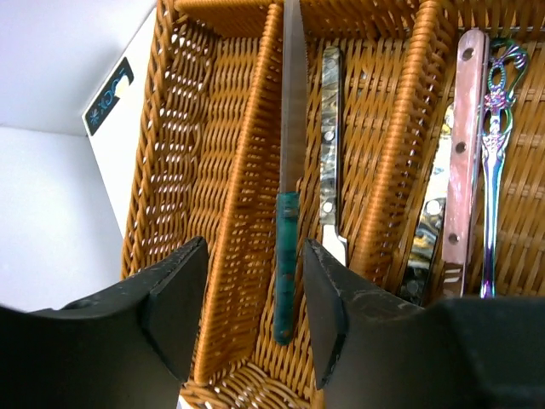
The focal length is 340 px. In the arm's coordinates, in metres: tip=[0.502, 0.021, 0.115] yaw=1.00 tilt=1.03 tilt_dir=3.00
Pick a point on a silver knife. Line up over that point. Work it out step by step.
Silver knife: at (294, 63)
Spot straight below the gripper: (333, 234)
Gap right in the image ≈ -0.007 m
Gap up in the image ≈ 0.100 m
Image right, in the arm's axes = (cos(yaw), sin(yaw)) = (cos(1.00), sin(1.00)) = (0.540, 0.841)
Image up, in the arm's axes = (-sin(yaw), cos(yaw)) = (-0.841, 0.540)
Move = gap right × image right + gap up × image up = -0.007 × (0.540, 0.841) + 0.100 × (-0.841, 0.540) = (-0.088, 0.048) m
Target = tip + move = (0.502, 0.021) + (-0.088, 0.048) = (0.414, 0.069) m
Distance to move = √((-0.088)² + 0.048²) = 0.100 m
Lined up before moving (within 0.02 m)? 0.100 ≥ 0.02, so no
